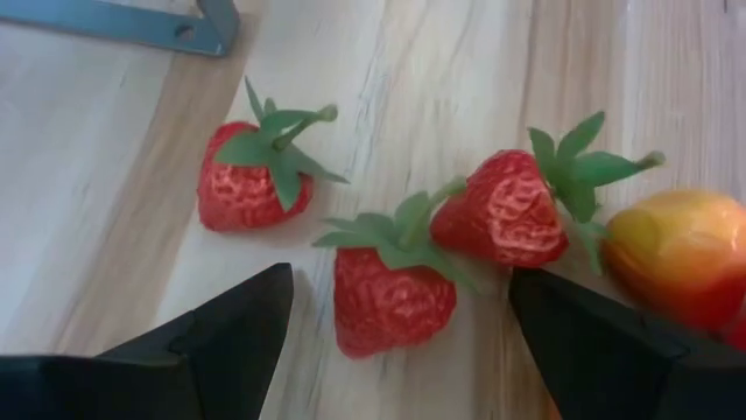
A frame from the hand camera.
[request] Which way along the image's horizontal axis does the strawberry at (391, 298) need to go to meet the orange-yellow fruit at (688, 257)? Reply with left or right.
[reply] Right
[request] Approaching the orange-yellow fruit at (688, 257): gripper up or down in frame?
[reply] Up
